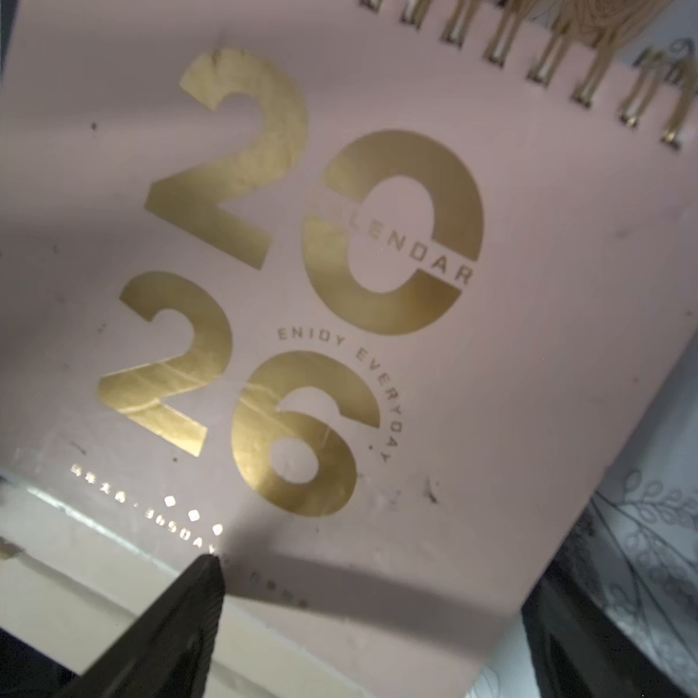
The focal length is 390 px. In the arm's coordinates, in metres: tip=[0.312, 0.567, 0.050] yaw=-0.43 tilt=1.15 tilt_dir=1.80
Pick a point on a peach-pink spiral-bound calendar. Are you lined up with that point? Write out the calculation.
Peach-pink spiral-bound calendar: pixel (359, 243)
Where the gripper would land, going straight down: (368, 575)
Offset right in the picture ≈ 0.035 m, after correcting for the viewing angle (in raw pixels, the point is left of the landing spot)
Offset up in the picture ≈ 0.058 m
Picture right, in the arm's axes = (cos(yaw), sin(yaw)) = (cos(-0.43), sin(-0.43)) = (0.909, -0.417)
Picture up, in the arm's axes = (-sin(yaw), cos(yaw)) = (0.417, 0.909)
Move = offset right × picture right + offset up × picture up = 0.035 × (0.909, -0.417) + 0.058 × (0.417, 0.909) = (0.056, 0.038) m
Goal = tip + move = (0.312, 0.567) + (0.056, 0.038) = (0.368, 0.605) m
Distance to move = √(0.056² + 0.038²) = 0.068 m
Lined up (within 0.02 m)? 0.068 ≥ 0.02, so no
